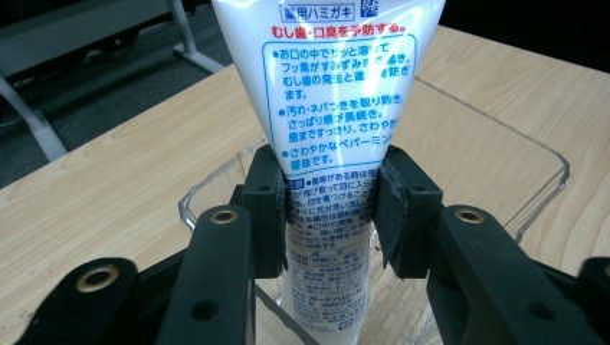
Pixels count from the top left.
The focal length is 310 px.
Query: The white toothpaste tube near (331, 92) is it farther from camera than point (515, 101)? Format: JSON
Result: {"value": false}
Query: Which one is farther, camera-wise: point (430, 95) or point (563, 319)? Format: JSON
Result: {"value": "point (430, 95)"}
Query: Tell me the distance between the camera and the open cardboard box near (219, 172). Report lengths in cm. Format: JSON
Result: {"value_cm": null}
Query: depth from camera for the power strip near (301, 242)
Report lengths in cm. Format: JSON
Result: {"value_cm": null}
